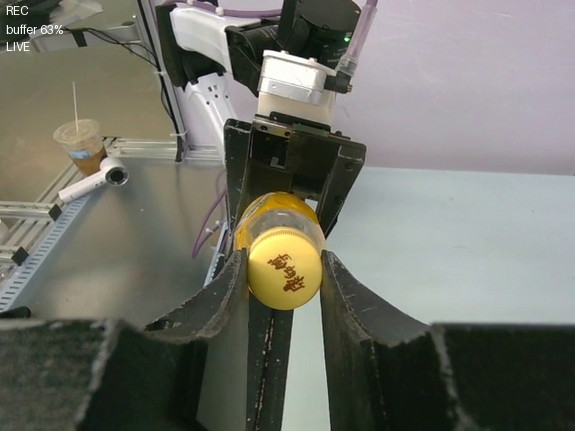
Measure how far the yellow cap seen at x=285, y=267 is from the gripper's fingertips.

15 mm

